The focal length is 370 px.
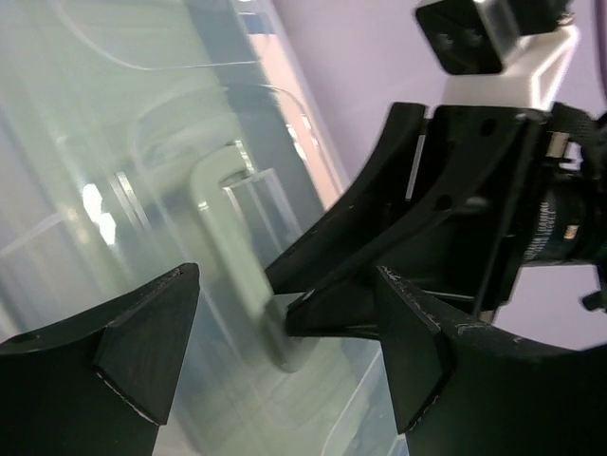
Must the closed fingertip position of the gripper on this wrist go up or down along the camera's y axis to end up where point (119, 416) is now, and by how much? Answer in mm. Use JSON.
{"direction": "down", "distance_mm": 27}

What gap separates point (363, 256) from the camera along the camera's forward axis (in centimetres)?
15.3

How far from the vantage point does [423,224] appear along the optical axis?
5.79 inches

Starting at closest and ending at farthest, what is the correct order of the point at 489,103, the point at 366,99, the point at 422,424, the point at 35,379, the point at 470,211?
1. the point at 35,379
2. the point at 422,424
3. the point at 470,211
4. the point at 489,103
5. the point at 366,99

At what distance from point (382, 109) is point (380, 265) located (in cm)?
57.0

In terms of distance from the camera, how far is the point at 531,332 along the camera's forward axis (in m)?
0.721

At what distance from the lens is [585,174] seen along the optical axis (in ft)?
0.615

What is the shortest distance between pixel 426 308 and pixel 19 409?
88 mm

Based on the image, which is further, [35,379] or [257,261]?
[257,261]

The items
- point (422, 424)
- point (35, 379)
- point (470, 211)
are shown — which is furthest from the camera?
point (470, 211)

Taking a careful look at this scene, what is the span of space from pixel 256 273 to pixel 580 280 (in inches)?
27.07

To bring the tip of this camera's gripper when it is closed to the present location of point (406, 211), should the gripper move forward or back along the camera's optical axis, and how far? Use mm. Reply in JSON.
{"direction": "forward", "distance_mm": 49}

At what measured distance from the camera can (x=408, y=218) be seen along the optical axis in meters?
0.152

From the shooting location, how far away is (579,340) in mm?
678

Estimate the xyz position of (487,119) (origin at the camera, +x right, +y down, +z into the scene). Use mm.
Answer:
(74, -43, 143)

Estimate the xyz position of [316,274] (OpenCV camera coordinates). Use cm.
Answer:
(1.0, 2.2, 19.0)

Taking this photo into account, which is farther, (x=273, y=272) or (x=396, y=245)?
(x=273, y=272)

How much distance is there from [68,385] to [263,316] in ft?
0.355

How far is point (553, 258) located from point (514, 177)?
8.0 cm

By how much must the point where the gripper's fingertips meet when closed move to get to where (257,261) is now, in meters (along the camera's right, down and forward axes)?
(-0.014, -0.002, 0.036)

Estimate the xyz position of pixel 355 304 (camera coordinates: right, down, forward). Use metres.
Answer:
(0.025, 0.030, 0.156)

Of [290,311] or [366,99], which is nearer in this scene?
[290,311]

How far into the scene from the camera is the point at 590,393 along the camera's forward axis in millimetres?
43

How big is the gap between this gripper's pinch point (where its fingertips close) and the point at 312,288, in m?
0.015

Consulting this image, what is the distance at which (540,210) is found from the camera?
0.155 m

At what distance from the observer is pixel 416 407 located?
94 millimetres

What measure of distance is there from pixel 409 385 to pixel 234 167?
5.36 inches
